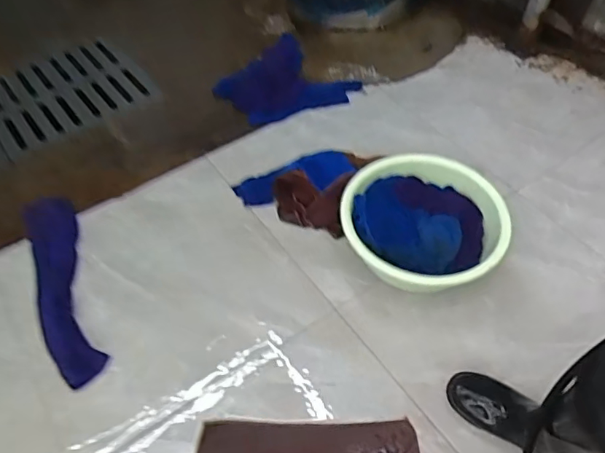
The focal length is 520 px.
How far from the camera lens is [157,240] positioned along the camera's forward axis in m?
1.257

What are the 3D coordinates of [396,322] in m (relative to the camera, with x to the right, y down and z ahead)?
(0.203, 0.206, 1.112)

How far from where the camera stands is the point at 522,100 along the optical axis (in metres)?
1.560

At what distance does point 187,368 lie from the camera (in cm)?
108.2

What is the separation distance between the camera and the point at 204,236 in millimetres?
1267

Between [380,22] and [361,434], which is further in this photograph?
[380,22]

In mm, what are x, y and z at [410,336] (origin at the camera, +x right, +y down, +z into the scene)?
(227, 232, 1092)

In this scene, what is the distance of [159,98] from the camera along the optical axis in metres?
1.555

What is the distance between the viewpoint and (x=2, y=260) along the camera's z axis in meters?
1.217

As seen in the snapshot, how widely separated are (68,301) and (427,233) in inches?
31.23

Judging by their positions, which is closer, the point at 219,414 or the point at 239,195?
the point at 219,414

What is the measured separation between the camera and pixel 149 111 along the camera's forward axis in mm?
1557

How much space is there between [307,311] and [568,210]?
689 mm

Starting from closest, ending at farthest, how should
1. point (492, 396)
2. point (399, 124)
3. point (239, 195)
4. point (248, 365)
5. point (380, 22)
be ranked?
1. point (492, 396)
2. point (248, 365)
3. point (239, 195)
4. point (399, 124)
5. point (380, 22)

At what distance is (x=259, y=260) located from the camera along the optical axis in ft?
3.973

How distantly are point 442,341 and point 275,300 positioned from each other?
36.9 centimetres

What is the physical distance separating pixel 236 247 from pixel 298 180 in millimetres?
226

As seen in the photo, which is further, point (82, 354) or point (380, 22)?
point (380, 22)

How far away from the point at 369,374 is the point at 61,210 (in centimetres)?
84.2

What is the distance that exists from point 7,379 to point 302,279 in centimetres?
62.1

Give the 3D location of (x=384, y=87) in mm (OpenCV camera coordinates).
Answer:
(252, -426, 1584)

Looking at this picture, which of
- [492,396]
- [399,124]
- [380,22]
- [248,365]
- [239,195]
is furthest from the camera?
[380,22]

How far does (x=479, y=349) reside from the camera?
3.489 feet
